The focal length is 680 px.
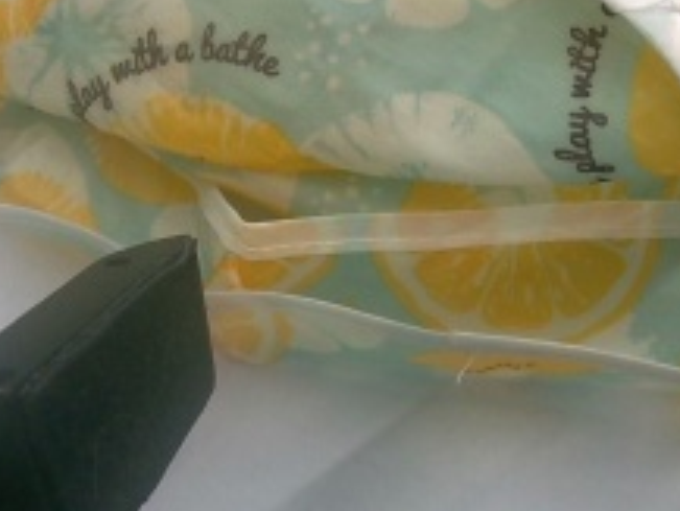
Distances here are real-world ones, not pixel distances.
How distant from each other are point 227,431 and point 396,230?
49mm

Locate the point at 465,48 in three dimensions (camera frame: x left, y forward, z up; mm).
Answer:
(-20, 105, 32)

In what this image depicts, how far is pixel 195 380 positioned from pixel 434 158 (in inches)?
1.90

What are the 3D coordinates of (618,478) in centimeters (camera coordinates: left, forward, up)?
(-4.9, 11.3, -4.0)

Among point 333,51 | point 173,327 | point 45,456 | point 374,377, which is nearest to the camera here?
point 45,456

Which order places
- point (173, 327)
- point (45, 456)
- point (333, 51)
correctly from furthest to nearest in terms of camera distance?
point (333, 51), point (173, 327), point (45, 456)

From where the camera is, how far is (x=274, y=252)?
0.397 feet

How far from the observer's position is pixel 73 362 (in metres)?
0.071

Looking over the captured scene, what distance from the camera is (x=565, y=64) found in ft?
0.327

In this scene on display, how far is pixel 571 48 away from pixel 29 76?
9.5 cm

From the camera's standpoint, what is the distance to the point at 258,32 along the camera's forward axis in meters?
0.113

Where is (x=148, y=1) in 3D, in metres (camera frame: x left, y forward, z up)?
(0.030, 0.120, 0.041)

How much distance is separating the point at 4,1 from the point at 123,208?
1.68 inches

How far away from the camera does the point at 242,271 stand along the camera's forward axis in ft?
0.408

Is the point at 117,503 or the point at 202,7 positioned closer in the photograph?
the point at 117,503

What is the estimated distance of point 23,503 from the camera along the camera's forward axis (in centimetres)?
6.7

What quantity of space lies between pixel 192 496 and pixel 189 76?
71mm

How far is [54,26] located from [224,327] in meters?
0.059

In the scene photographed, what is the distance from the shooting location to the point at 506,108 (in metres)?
0.102

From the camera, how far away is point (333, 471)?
122 millimetres

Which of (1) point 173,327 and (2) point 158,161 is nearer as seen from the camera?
(1) point 173,327

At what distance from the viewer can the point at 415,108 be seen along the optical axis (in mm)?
107
